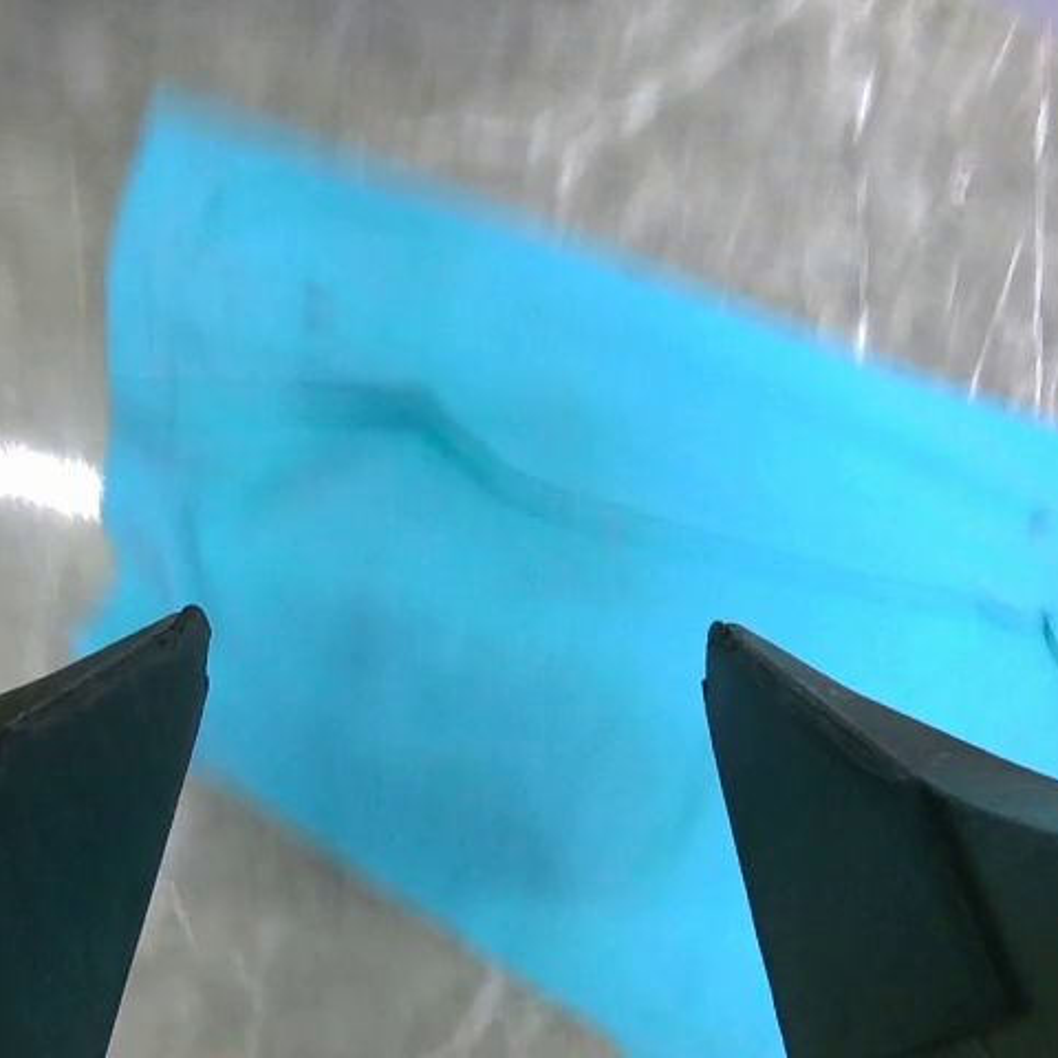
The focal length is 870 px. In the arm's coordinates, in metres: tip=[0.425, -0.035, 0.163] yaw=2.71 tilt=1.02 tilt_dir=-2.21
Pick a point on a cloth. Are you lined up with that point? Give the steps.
Cloth: pixel (463, 468)
Spot straight below the gripper: (334, 628)
Gap right in the image ≈ 0.044 m
Gap up in the image ≈ 0.057 m
Image right, in the arm's axes = (cos(yaw), sin(yaw)) = (cos(2.71), sin(2.71)) = (-0.908, 0.418)
Image up, in the arm's axes = (-sin(yaw), cos(yaw)) = (-0.418, -0.908)
Move = gap right × image right + gap up × image up = 0.044 × (-0.908, 0.418) + 0.057 × (-0.418, -0.908) = (-0.064, -0.033) m
New position = tip + move = (0.425, -0.035) + (-0.064, -0.033) = (0.361, -0.068) m
Length of the move = √((-0.064)² + (-0.033)²) = 0.072 m
Lined up (within 0.02 m)? 0.072 ≥ 0.02, so no
